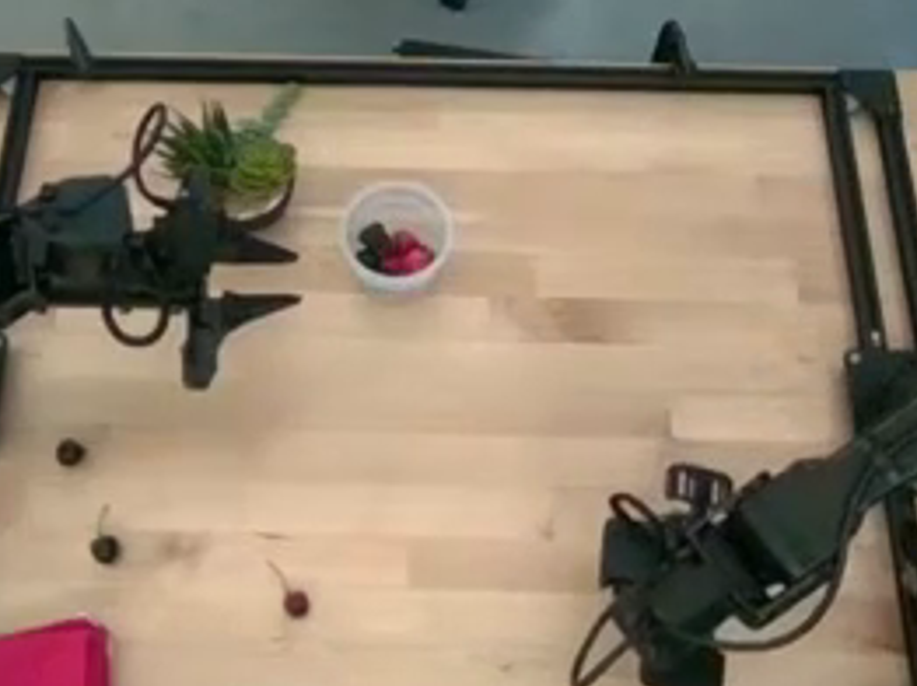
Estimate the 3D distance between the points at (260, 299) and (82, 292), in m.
0.142
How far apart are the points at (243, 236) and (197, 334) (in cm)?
10.3
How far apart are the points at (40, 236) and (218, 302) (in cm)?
15.3
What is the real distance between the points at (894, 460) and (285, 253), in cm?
49.6
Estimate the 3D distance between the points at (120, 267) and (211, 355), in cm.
10.0
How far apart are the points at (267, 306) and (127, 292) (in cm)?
11.3
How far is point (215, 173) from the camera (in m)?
0.933
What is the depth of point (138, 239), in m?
0.888
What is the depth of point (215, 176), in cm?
93.2
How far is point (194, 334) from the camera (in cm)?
87.4
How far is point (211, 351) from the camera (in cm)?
86.7
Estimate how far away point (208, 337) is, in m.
0.871
